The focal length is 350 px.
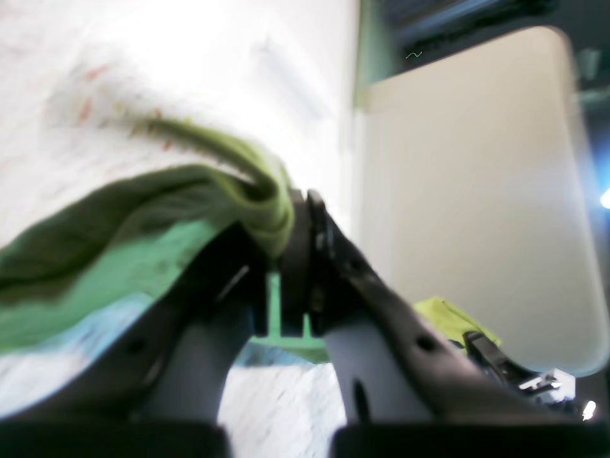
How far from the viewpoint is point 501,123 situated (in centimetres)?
76.0

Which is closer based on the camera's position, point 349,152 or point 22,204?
point 22,204

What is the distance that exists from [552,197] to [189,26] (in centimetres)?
70.4

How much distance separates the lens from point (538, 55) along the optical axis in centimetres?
75.3

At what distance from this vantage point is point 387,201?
0.845 metres

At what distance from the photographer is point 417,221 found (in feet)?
2.628

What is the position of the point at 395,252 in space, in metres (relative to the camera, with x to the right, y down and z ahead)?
(0.207, 0.055, 0.811)

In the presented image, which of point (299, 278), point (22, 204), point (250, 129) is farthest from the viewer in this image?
point (250, 129)

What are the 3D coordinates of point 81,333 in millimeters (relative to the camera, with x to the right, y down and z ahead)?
(-205, 95, 301)

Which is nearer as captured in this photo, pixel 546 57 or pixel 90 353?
pixel 90 353

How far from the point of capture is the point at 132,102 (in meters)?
0.377

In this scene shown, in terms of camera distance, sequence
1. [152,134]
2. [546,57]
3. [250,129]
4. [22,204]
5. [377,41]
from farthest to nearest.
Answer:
[377,41]
[546,57]
[250,129]
[152,134]
[22,204]

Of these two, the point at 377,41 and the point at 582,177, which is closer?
the point at 582,177

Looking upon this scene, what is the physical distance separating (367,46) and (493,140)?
1.534 ft

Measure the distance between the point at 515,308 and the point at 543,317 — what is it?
1.76 inches

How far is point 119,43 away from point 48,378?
34.8 centimetres

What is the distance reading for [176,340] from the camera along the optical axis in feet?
0.212

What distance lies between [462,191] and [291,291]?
0.759m

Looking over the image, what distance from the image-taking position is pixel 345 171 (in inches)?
32.14

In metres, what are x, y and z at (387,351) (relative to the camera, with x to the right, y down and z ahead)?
(0.015, 0.023, 0.065)

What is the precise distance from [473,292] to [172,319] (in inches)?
29.49

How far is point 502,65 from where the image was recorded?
786 millimetres

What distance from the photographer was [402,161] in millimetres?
849
